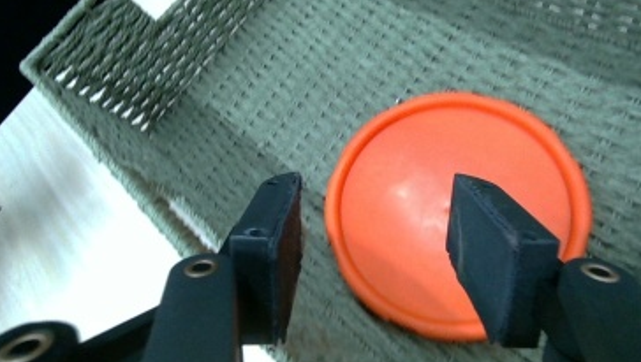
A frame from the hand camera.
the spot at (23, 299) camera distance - 14.5 inches
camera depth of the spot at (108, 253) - 13.6 inches
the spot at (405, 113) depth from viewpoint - 9.8 inches
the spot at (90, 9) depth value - 11.0 inches
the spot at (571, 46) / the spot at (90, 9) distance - 13.2 inches
